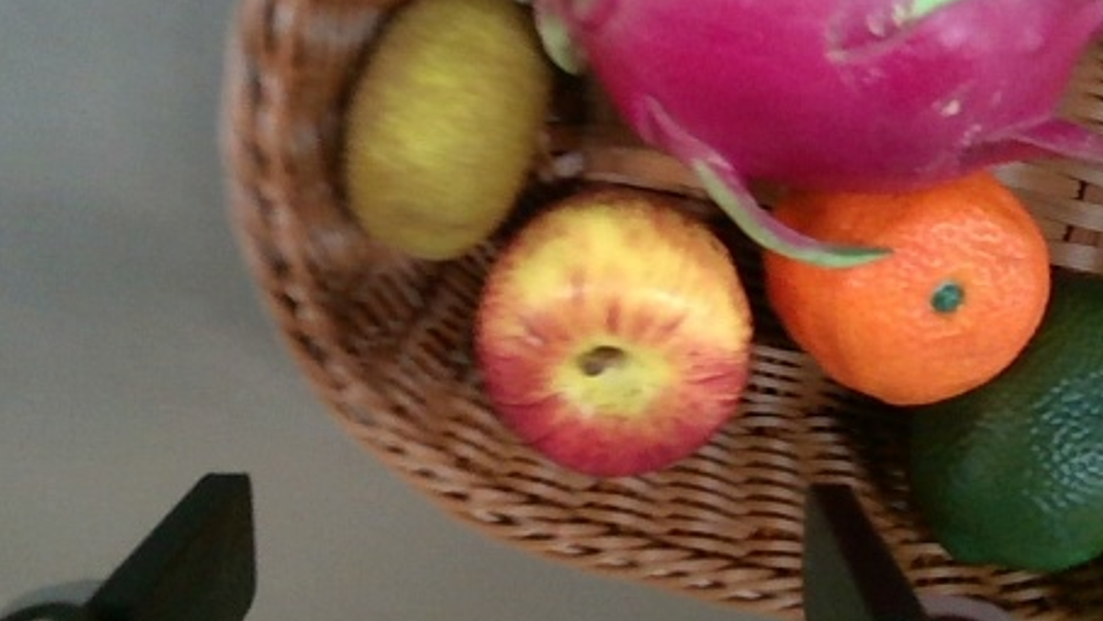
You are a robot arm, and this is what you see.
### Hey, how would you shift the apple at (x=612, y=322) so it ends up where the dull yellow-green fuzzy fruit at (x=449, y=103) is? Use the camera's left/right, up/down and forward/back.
0.037 metres left, 0.051 metres up, 0.012 metres back

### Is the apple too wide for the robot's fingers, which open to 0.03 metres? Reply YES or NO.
YES

